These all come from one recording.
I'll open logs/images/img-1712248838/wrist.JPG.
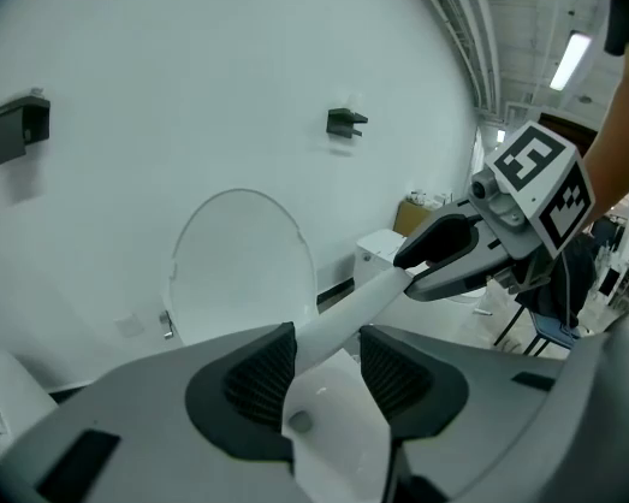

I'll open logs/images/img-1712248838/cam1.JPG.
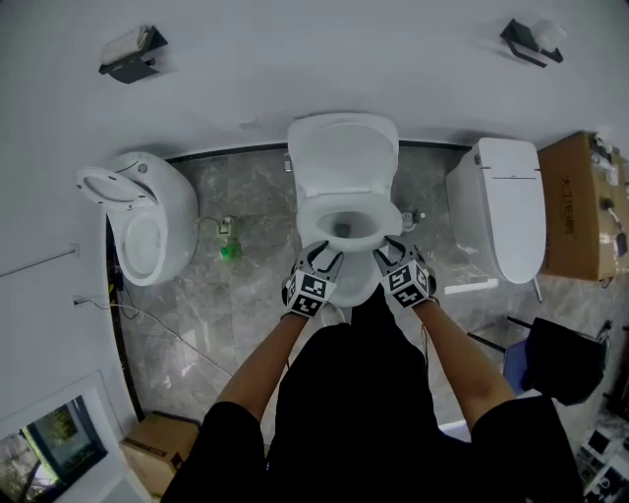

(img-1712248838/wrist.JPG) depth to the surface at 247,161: 55.5cm
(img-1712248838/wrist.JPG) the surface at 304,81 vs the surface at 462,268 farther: The surface at 304,81
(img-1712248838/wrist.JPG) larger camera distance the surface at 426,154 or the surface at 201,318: The surface at 426,154
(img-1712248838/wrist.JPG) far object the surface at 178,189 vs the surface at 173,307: The surface at 178,189
